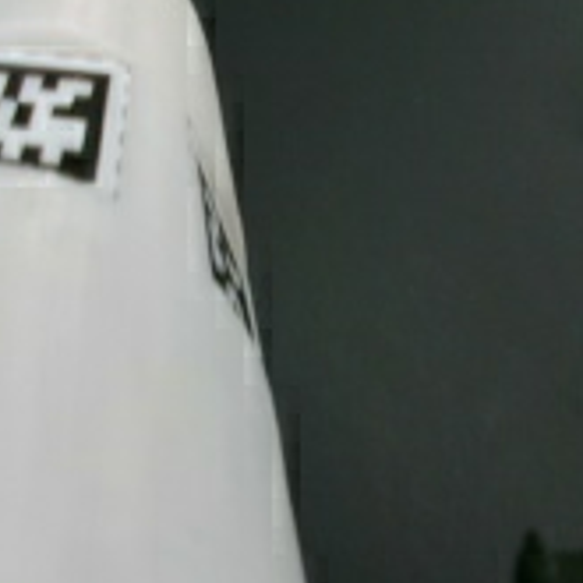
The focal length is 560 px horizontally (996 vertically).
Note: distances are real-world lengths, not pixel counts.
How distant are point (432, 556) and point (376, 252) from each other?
5.5 cm

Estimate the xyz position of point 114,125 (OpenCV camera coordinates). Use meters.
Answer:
(-0.026, -0.014, 0.083)

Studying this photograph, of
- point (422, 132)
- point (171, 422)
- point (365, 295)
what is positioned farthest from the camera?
point (422, 132)

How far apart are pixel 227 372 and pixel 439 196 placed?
0.399 ft

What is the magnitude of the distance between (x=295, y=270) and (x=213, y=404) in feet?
0.33

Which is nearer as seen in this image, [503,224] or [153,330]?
[153,330]

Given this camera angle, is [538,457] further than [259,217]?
No

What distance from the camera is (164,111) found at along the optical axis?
0.306ft

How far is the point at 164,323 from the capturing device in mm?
67

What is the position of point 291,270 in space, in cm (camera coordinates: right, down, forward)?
(0.0, -0.4, 16.7)

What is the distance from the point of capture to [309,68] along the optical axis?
199 millimetres

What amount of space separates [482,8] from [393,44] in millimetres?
37

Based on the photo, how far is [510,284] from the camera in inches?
6.60

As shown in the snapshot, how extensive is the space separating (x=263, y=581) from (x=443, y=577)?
0.09 metres

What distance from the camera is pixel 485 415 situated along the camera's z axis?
0.15 m

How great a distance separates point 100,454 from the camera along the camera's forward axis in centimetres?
5.3

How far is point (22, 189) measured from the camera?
2.69 inches

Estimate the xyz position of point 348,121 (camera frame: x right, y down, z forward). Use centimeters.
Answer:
(1.9, -3.2, 19.0)

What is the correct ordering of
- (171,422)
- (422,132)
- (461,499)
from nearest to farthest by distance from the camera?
(171,422), (461,499), (422,132)

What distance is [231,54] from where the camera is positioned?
20.0 cm

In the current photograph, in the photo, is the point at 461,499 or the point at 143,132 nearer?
the point at 143,132

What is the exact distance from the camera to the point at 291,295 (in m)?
0.16
